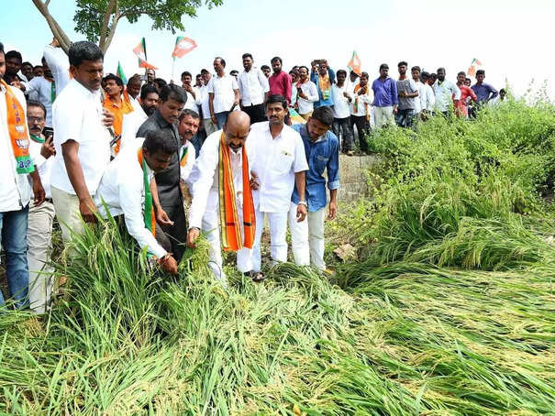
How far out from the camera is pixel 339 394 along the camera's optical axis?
7.02 ft

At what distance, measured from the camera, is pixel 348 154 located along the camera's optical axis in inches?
329

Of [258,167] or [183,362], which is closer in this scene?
[183,362]

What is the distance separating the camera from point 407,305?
3130mm

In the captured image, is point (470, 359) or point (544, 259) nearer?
point (470, 359)

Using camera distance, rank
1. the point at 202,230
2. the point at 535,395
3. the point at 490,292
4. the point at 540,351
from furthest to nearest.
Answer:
the point at 202,230 > the point at 490,292 > the point at 540,351 > the point at 535,395

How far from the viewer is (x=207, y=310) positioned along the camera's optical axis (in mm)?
2719

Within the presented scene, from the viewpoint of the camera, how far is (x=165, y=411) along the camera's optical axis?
2008 mm

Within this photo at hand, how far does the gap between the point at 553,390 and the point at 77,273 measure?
2623mm

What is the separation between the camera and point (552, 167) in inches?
233

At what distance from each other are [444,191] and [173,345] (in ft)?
10.1

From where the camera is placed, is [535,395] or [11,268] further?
[11,268]

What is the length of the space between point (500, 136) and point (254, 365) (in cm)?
588

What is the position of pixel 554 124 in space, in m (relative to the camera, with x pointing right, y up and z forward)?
(4.20, 1.27, 6.70)

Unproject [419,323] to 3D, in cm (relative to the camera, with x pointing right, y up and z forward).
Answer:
(90, -74, 280)

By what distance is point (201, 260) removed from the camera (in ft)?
9.91

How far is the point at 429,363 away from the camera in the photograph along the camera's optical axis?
2.40 meters

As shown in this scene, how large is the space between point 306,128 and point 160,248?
2.11m

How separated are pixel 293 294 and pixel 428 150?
3.66 meters

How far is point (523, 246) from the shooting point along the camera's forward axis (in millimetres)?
3731

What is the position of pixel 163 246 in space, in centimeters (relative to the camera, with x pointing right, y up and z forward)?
(-79, -26, 305)

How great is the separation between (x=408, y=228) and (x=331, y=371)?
244 cm

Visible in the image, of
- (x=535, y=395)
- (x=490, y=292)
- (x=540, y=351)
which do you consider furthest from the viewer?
(x=490, y=292)
